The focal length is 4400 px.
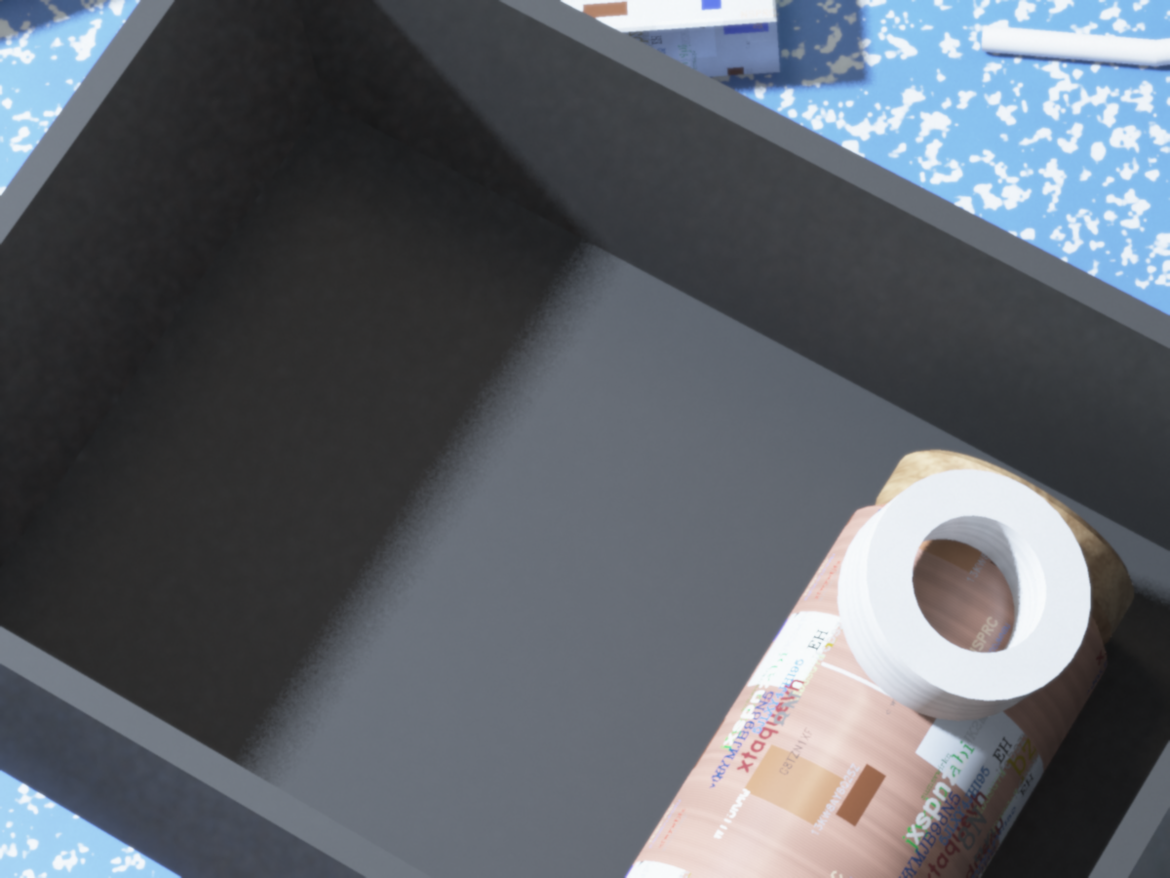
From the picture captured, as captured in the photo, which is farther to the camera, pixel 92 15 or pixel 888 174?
pixel 92 15

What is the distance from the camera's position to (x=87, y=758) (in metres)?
1.003

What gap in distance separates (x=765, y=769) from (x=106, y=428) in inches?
8.41

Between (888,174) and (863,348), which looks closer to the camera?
(888,174)

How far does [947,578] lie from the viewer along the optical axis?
1006mm

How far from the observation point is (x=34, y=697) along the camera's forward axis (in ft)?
3.200

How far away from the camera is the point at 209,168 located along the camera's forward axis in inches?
43.06

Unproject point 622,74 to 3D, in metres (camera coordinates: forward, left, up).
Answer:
(1.014, -0.009, 0.084)

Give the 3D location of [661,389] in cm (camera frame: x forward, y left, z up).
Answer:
(110.5, -1.9, 1.2)

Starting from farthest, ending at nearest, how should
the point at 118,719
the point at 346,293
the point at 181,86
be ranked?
the point at 346,293 → the point at 181,86 → the point at 118,719

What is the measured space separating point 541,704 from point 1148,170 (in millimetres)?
209

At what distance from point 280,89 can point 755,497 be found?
6.24 inches

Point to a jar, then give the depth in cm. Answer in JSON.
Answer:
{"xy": [869, 755], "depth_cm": 99.2}

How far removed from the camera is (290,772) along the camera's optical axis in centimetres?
107.3

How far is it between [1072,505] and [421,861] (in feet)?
0.599

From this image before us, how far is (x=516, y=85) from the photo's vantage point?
1057 millimetres

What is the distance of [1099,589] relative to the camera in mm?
1021

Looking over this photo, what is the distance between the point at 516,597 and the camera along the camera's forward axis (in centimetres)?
108.7
